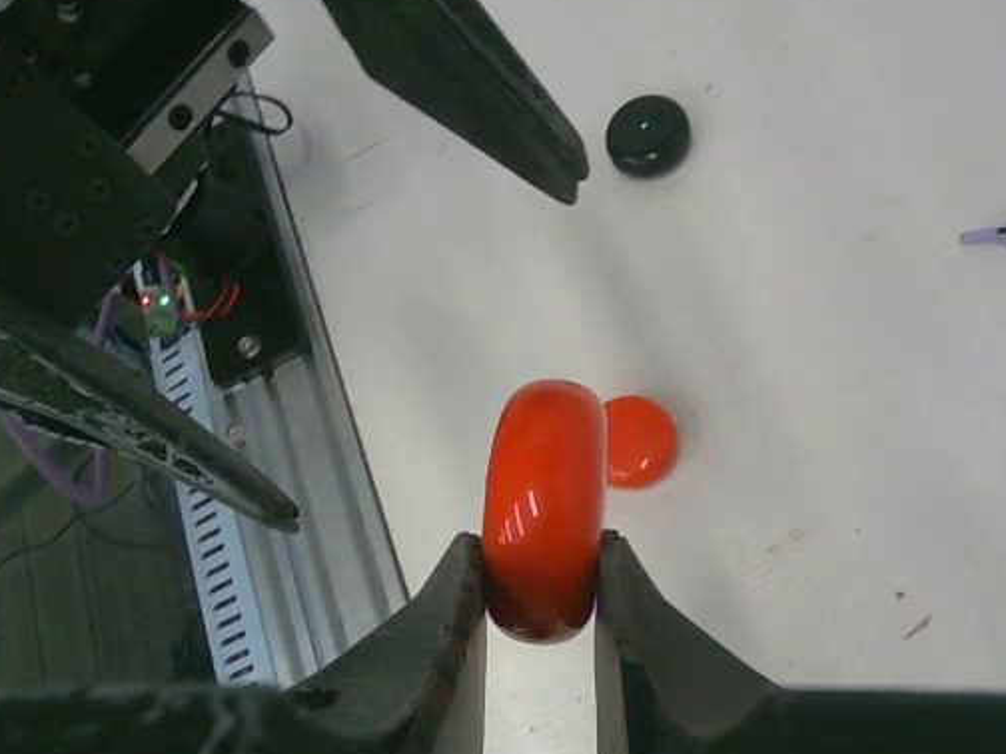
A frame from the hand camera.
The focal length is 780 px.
I'm wondering whether the black disc at (649, 130) is less wide than 20mm.
A) Yes
B) No
B) No
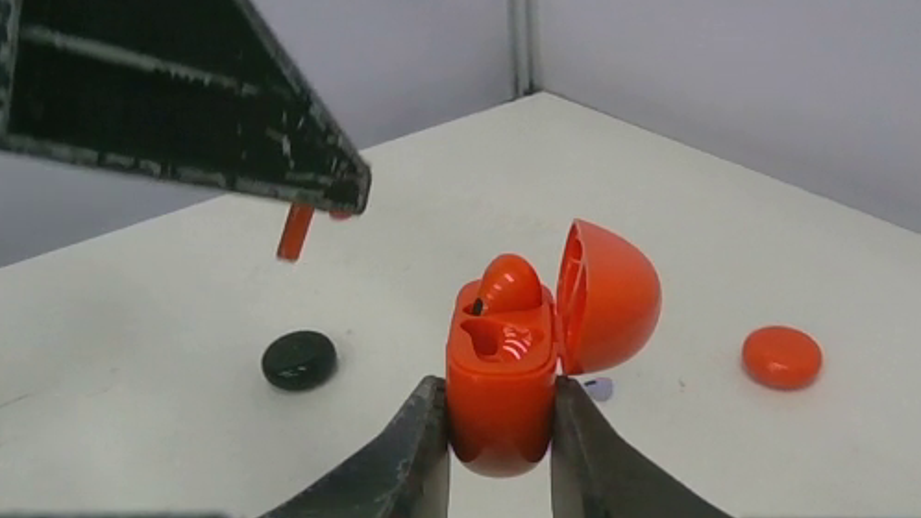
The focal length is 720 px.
I'm wondering whether the red disc at (785, 359) is less wide than 90mm.
A) Yes
B) No
A) Yes
